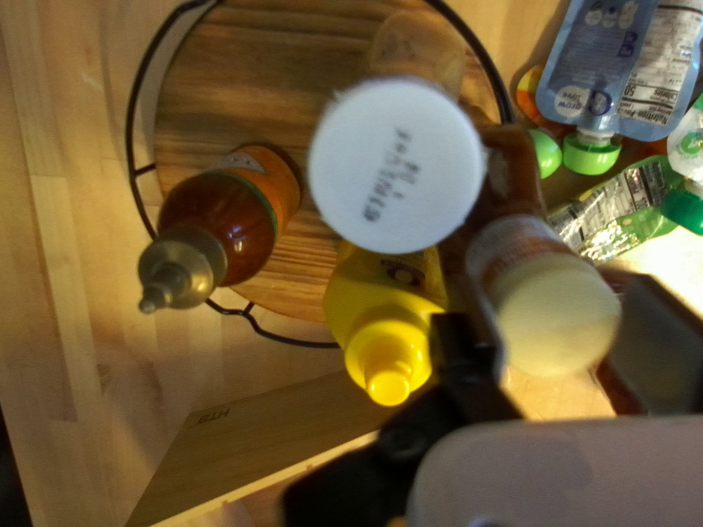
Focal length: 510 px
Prompt: How far off is the surface at (258, 496) from the surface at (236, 440)? Answer in a sentence.
Response: The actual distance between the surface at (236, 440) and the surface at (258, 496) is close to 11.4 cm.

Prompt: Which is farther from the spot the photo was taken from, the surface at (352, 462) or the surface at (236, 440)? Answer in a sentence.
Response: Of the surface at (352, 462) and the surface at (236, 440), the one farther from the camera is the surface at (236, 440).

Prompt: Check whether the distance from the camera to the surface at (164, 376) exceeds 20 cm. (Y/N)
Response: Y.

Prompt: How far does the surface at (237, 450) lie from the point of view of this shot? Answer in a sentence.
Response: As far as I can tell, the surface at (237, 450) is 38.2 cm from the camera.

Prompt: Let me know the depth of the surface at (633, 188). Answer in a sentence.
Response: The camera's distance to the surface at (633, 188) comes out to 31.9 cm.

